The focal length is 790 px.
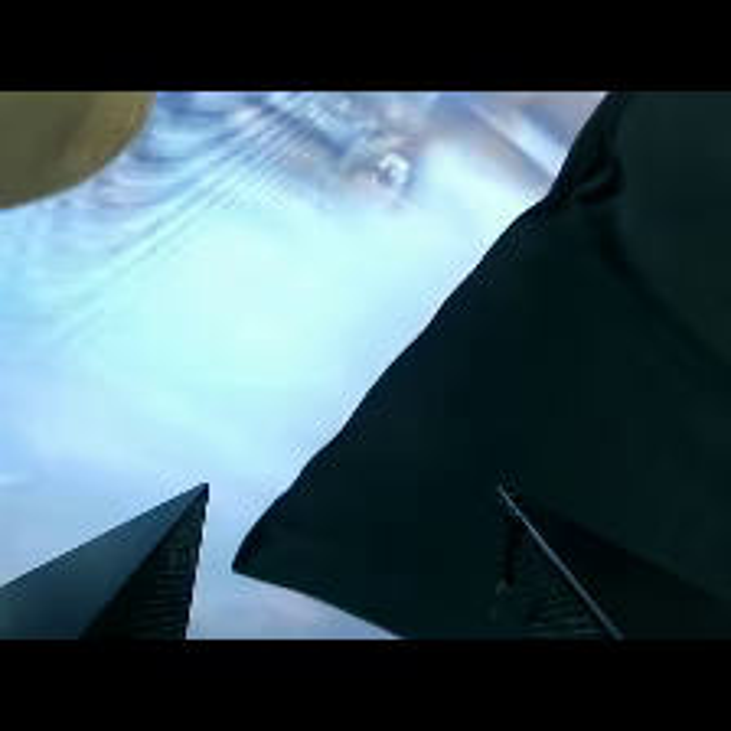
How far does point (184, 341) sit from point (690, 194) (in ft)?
0.718

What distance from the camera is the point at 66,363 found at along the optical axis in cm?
28.0

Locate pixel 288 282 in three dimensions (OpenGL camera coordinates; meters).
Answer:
(-0.019, 0.037, -0.295)

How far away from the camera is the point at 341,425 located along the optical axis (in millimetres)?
326

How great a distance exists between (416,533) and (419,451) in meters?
0.040

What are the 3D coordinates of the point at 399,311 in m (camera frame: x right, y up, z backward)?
(0.024, 0.027, -0.314)

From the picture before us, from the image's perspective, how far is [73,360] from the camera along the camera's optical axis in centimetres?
28.0

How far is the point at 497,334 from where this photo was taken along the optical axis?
332 mm

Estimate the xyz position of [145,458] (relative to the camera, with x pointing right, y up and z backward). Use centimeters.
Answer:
(-7.6, -3.1, -30.5)

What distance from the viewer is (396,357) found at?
322mm

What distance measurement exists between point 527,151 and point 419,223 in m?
0.051

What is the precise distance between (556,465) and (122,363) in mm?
198

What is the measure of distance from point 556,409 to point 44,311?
21.9cm

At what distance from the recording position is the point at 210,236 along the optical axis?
0.921 ft

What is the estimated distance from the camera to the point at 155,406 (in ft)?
0.974

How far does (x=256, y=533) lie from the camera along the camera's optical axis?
33.4 centimetres

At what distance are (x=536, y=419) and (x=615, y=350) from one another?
0.046 m

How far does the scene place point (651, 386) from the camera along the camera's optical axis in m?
0.357
